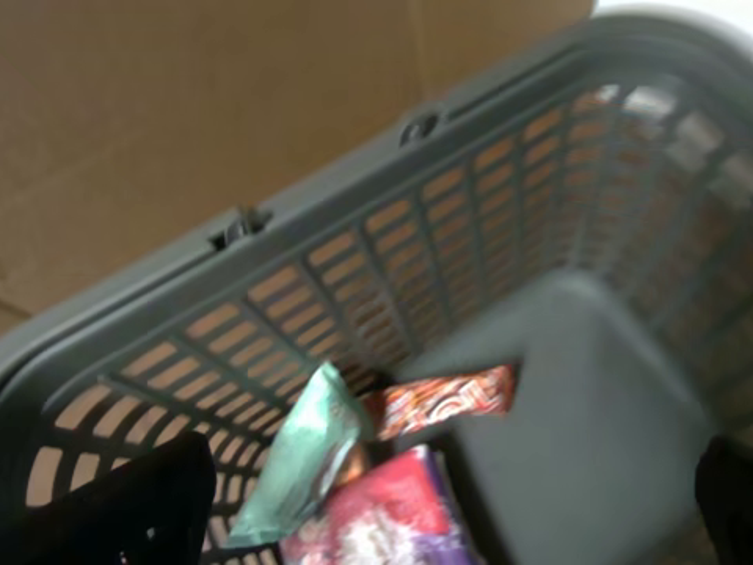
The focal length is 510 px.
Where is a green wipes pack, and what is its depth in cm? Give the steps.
Position in the image: (328, 422)
Edges: (271, 450), (329, 487)
Apparent size = sqrt((329 - 271)^2 + (487 - 450)^2) = 69 px
Physical size ≈ 5.0 cm
Distance from the camera = focal length * physical size / apparent size = 510 * 5.0 / 69 = 37.0 cm
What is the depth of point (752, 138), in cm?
26.3
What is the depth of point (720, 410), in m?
0.413
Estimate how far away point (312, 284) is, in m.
0.296
